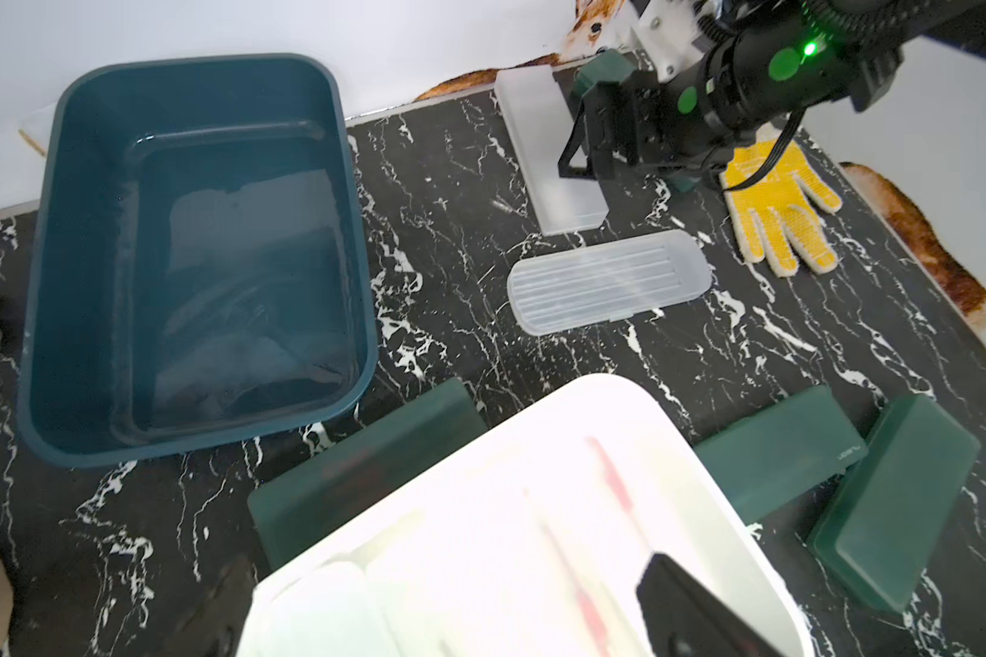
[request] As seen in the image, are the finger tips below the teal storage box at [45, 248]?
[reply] yes
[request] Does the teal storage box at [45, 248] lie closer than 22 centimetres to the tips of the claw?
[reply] no
